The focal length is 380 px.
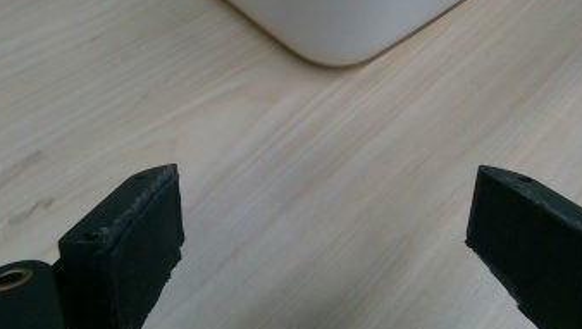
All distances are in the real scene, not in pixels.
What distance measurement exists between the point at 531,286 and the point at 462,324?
7.4 centimetres

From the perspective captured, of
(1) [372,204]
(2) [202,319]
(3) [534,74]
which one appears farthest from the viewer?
(3) [534,74]

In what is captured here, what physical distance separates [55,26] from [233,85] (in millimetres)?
121

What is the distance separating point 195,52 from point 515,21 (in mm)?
194

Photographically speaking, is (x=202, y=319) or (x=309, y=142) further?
(x=309, y=142)

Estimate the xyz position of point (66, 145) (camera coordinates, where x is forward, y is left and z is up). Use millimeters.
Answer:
(180, 109, 9)

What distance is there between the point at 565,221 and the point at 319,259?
0.318ft

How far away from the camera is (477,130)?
185mm

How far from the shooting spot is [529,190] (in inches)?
3.12

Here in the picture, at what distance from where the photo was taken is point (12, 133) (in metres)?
0.184

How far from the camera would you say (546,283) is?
0.239 feet

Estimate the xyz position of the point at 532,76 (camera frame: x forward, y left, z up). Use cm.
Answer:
(20.3, -13.3, 4.8)

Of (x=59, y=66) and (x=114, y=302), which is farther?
(x=59, y=66)

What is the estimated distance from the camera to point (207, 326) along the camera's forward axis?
14.0 centimetres

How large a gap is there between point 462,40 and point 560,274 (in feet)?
0.596

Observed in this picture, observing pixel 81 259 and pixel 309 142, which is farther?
pixel 309 142

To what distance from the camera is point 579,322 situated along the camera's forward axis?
0.066 m

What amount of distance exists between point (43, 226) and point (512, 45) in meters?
0.260

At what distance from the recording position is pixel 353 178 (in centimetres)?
17.1

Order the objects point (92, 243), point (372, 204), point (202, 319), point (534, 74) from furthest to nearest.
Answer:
point (534, 74)
point (372, 204)
point (202, 319)
point (92, 243)

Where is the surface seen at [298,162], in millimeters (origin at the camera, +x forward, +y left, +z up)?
(175, -4, 1)

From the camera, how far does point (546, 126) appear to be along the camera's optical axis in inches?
7.32

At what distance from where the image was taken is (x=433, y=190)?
16.8 cm
